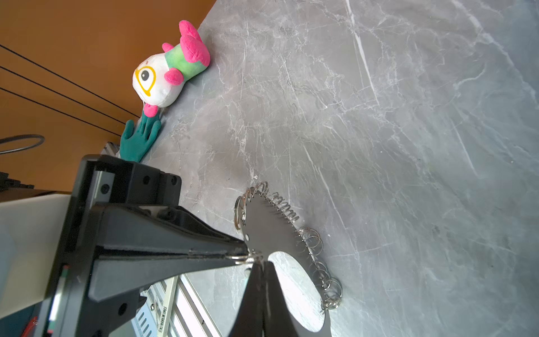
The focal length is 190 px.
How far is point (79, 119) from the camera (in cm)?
48.4
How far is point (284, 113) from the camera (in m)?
0.324
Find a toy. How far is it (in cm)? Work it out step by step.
Location: (161, 75)
Opposite edges: (153, 55), (183, 84)
Apparent size = √((183 − 153)² + (84 − 55)²) = 42 px
Physical size ≈ 8.6 cm
Distance = focal length × physical size / apparent size = 190 × 8.6 / 42 = 38.9 cm
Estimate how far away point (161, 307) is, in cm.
32.0
